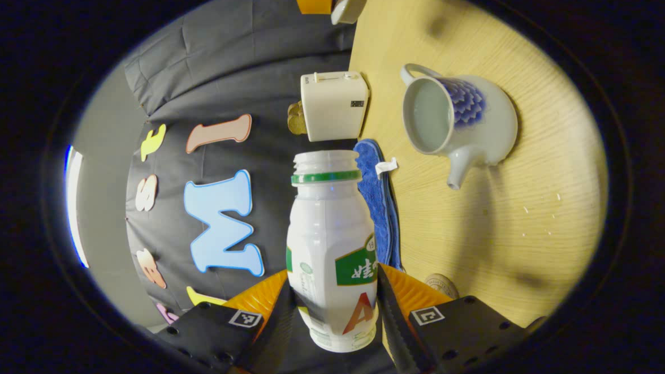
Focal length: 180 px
Camera-to-white teapot located at column 474, row 130 range? A rough figure will do.
=> 86 millimetres
Camera-to-round coaster located at column 441, row 283 range? A rough figure will do.
=> 192 millimetres
Camera-to-point at column 261, row 312 range? A rough figure will do.
=> 69 millimetres
Camera-to-point at column 246, row 88 range? A rough figure will do.
=> 615 millimetres
Camera-to-point at column 353, row 82 range? A rough figure will do.
=> 387 millimetres
